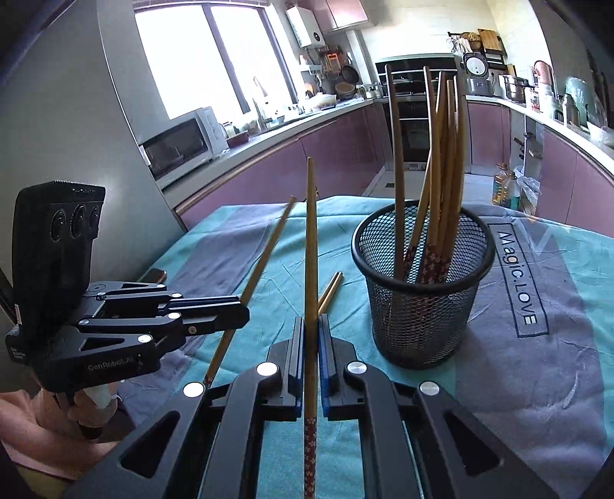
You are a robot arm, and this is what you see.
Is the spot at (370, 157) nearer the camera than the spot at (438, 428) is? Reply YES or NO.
NO
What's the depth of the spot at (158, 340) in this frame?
10 cm or so.
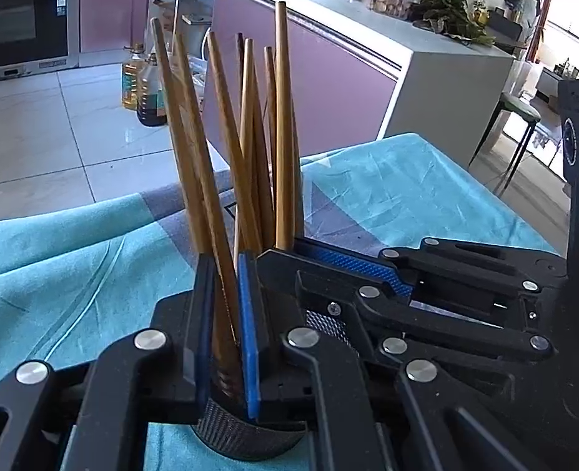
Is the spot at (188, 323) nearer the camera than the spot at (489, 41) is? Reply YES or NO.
YES
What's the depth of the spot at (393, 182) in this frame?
45 cm or so.
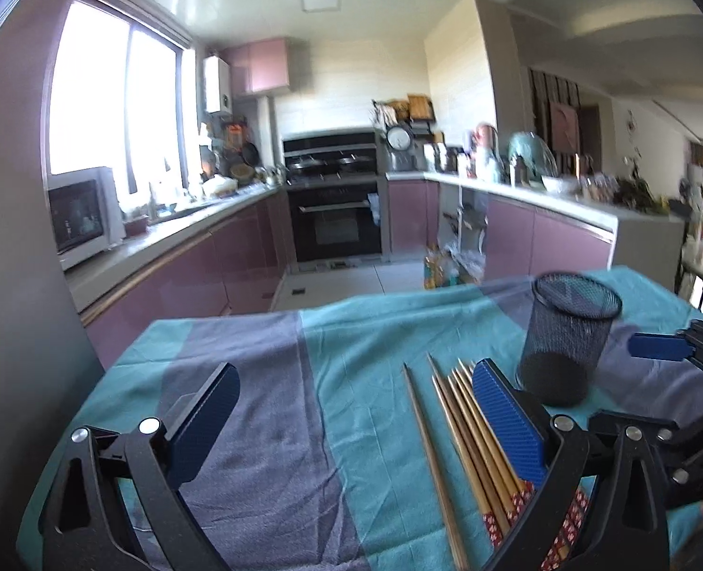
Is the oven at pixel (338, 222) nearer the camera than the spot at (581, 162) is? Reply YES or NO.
NO
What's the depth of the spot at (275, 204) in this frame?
226 cm or so.
